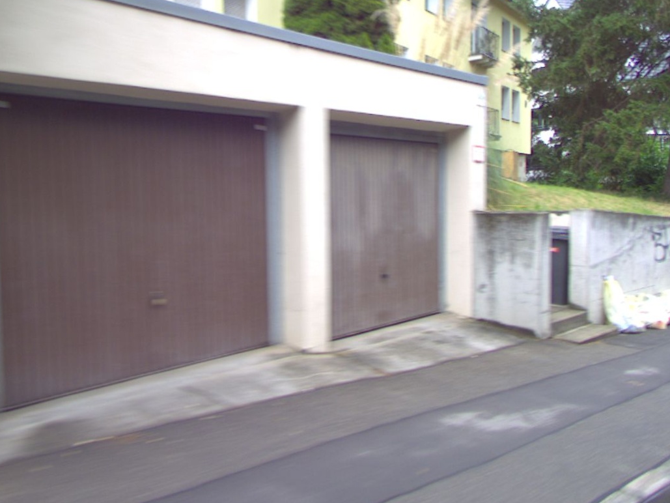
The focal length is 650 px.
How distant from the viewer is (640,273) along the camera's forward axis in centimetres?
1055

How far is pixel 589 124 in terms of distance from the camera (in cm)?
2447

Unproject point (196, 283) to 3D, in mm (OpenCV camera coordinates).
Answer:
(-1182, 263, 5435)

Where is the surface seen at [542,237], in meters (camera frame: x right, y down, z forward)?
(2.44, -0.17, 8.21)

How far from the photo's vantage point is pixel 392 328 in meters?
7.64

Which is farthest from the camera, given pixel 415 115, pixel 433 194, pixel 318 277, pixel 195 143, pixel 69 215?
pixel 433 194

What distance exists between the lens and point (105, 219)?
4726 millimetres

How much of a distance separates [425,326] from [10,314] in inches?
194

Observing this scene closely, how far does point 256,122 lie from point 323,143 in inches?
27.5

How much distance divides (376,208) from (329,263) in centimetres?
99

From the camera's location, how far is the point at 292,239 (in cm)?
625

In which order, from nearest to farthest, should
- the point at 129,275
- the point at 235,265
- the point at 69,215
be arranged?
1. the point at 69,215
2. the point at 129,275
3. the point at 235,265

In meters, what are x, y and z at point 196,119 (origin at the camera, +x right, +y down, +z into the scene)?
(-1.17, -1.07, 5.33)

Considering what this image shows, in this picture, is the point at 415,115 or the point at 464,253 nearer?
the point at 415,115

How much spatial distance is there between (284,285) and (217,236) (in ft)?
3.24

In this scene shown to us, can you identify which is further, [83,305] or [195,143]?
[195,143]

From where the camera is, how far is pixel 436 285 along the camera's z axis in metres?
8.53

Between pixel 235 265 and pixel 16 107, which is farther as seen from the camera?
pixel 235 265

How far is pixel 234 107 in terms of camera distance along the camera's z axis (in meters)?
5.72

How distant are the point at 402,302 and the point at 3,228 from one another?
16.1ft

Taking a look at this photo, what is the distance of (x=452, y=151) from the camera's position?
864cm

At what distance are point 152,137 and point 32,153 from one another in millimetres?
1028

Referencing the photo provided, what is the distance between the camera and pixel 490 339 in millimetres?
7786
